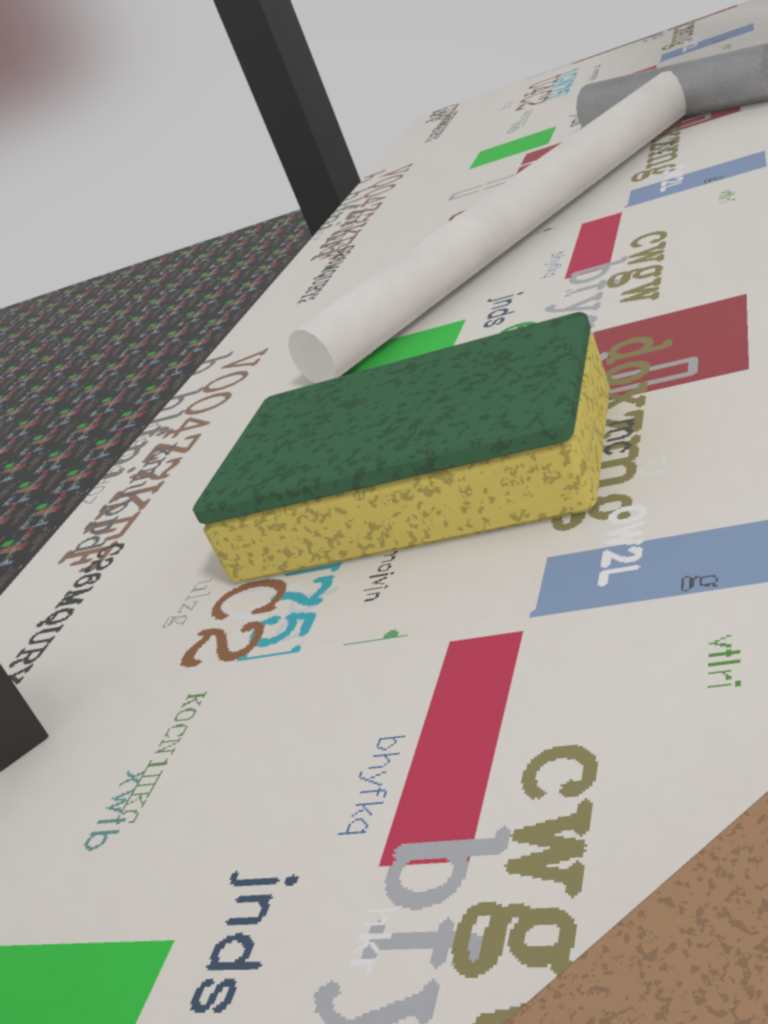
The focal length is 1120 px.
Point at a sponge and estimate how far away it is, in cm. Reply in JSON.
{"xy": [414, 453], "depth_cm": 29.0}
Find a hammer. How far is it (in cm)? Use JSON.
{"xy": [525, 201], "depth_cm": 49.5}
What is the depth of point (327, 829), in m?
0.223
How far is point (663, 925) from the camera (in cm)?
12.1
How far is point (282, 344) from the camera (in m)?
0.511
